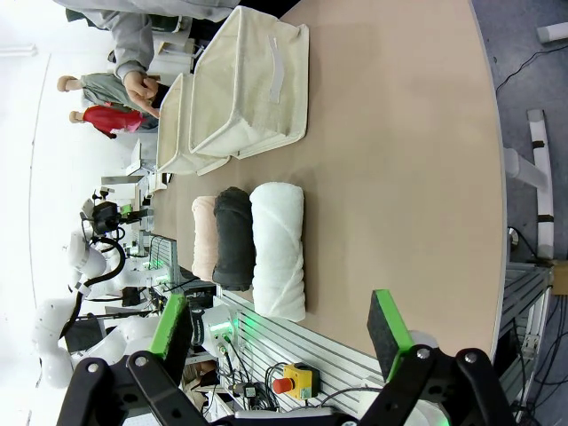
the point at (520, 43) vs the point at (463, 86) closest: the point at (463, 86)
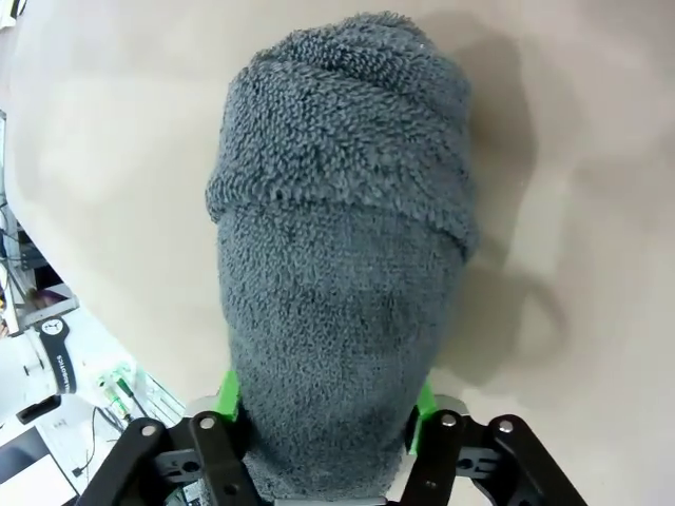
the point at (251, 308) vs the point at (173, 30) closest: the point at (251, 308)
